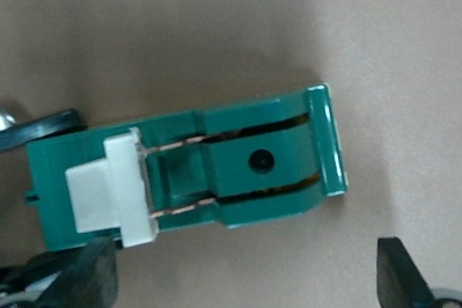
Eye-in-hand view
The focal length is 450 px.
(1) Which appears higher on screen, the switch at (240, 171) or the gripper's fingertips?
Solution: the switch at (240, 171)
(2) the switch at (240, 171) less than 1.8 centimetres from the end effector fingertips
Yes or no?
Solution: no
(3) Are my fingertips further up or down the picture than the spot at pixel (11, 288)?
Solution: up
